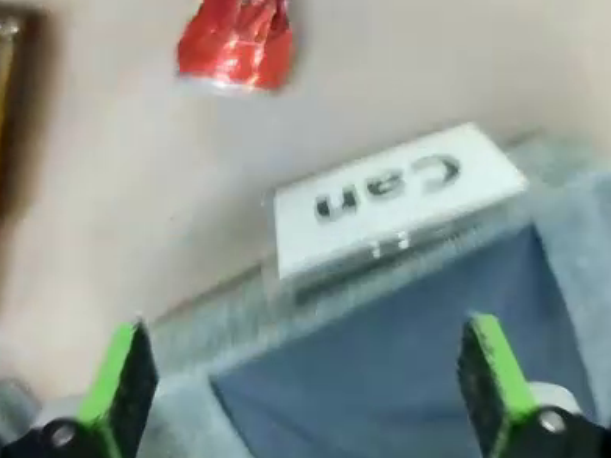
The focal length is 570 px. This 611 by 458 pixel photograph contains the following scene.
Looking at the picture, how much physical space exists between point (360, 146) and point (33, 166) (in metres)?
0.186

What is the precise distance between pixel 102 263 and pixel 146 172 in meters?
0.060

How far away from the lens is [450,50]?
28.3 cm

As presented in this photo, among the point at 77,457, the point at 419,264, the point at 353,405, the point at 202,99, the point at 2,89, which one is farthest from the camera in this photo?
the point at 353,405

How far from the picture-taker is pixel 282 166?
0.978 ft

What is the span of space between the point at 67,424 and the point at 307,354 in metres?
0.219

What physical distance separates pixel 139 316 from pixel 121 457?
216mm

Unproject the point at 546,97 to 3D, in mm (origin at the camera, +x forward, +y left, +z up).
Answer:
(287, -133, 70)

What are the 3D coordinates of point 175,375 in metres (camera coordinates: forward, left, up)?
(0.230, 0.054, -0.062)

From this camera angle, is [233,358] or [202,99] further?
[202,99]

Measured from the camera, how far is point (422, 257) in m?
0.224

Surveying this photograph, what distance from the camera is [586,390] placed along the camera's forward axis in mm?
316

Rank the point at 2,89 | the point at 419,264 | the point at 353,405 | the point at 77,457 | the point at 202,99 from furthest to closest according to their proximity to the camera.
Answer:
1. the point at 353,405
2. the point at 202,99
3. the point at 2,89
4. the point at 419,264
5. the point at 77,457

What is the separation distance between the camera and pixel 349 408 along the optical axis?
1.055 feet

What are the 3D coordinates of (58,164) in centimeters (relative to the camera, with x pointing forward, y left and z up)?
(30.0, 14.0, 3.5)

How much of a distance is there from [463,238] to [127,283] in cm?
19.0

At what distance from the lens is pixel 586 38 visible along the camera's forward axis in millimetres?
279

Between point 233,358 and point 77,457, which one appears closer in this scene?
point 77,457

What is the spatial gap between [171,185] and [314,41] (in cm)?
10.9

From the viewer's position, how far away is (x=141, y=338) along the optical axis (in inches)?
5.42

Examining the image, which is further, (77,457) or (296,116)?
(296,116)

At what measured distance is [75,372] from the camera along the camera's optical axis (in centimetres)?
32.6

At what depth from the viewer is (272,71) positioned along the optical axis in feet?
0.822
